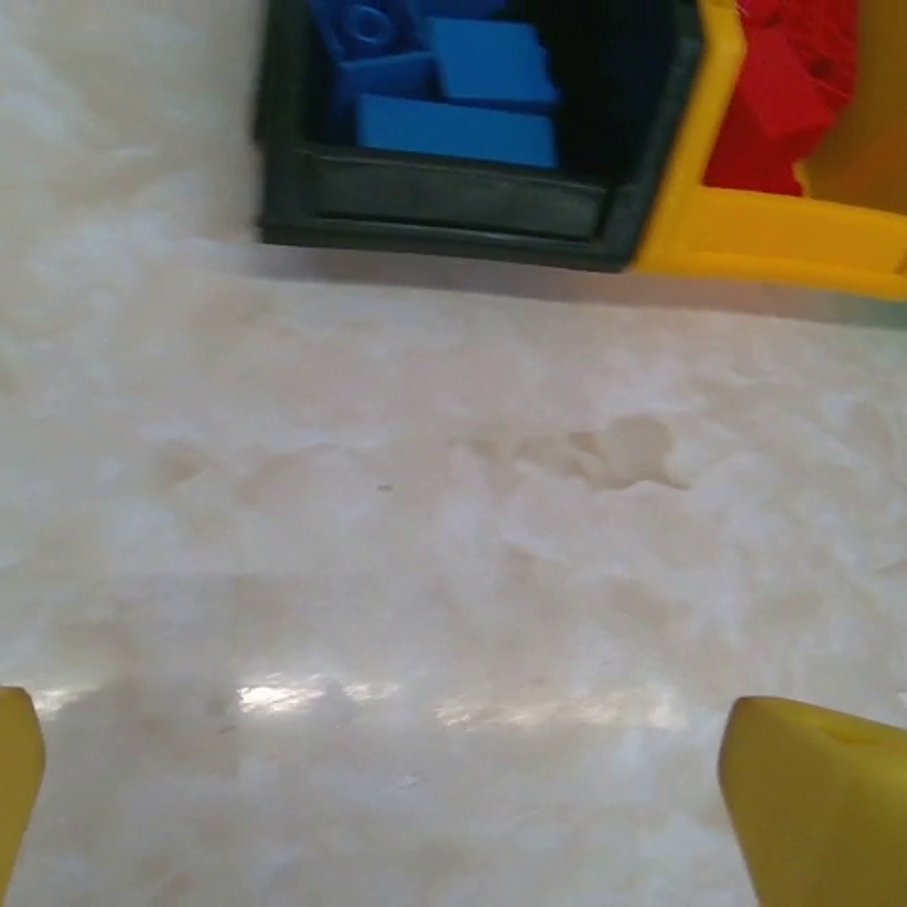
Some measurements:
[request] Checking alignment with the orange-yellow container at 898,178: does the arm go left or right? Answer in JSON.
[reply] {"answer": "right"}
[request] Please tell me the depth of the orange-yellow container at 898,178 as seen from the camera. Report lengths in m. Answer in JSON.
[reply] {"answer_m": 0.269}
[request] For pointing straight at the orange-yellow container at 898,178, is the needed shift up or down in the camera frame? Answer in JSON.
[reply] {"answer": "up"}
